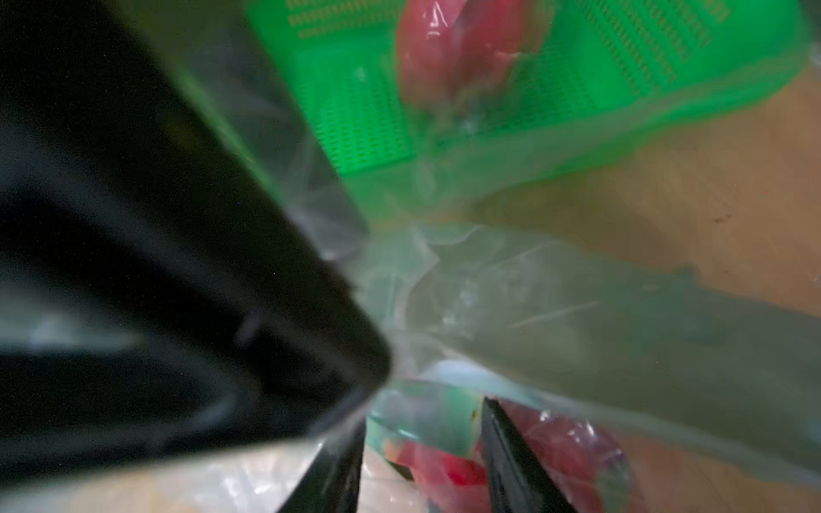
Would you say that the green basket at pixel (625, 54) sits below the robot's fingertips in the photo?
no

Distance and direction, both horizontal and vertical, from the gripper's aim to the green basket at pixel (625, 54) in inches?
7.0 inches right and 4.8 inches up

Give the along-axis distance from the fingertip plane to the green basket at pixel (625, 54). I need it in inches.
9.1 inches

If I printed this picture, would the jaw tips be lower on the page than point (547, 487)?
no

